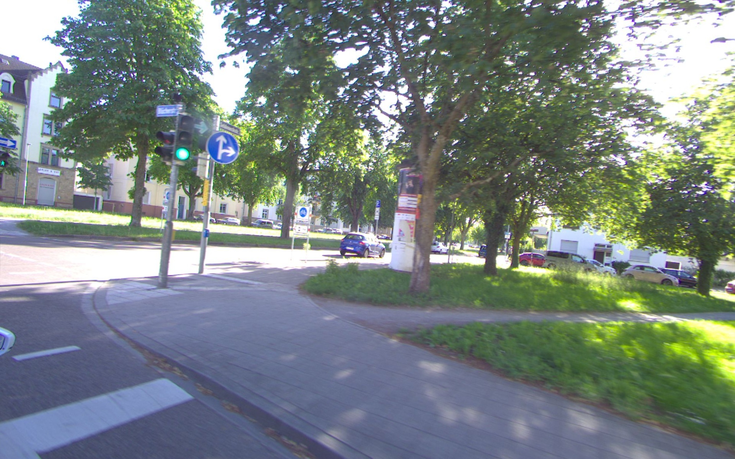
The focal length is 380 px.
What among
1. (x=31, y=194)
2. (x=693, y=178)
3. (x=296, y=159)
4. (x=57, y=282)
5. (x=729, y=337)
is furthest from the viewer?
(x=31, y=194)

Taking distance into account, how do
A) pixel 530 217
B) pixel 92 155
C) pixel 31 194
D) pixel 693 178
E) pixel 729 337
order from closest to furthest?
pixel 729 337 → pixel 92 155 → pixel 693 178 → pixel 530 217 → pixel 31 194

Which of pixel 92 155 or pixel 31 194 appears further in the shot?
pixel 31 194

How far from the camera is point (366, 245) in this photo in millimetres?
22445

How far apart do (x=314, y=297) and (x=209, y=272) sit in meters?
3.80

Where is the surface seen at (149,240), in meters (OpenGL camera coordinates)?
(-10.12, -0.04, -17.43)

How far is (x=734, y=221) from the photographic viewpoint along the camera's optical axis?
721 inches

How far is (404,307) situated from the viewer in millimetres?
7344

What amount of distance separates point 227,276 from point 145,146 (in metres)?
14.7

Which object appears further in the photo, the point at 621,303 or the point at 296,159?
the point at 296,159

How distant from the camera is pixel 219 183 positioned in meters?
48.4

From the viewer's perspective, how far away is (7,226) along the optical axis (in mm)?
15410

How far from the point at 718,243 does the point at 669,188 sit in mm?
6412

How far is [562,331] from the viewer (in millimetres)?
6001

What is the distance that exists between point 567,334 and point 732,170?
5419mm

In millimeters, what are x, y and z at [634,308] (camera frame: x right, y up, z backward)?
(7998, -1995, -11396)

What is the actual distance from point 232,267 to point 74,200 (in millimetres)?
52885

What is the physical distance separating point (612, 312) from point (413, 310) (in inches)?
257

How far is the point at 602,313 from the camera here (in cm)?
996

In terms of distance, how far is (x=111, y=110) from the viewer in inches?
638

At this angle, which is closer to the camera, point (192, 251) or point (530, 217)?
point (192, 251)

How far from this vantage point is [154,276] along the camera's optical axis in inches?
328

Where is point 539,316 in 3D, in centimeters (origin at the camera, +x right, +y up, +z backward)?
(371, -161, -824)
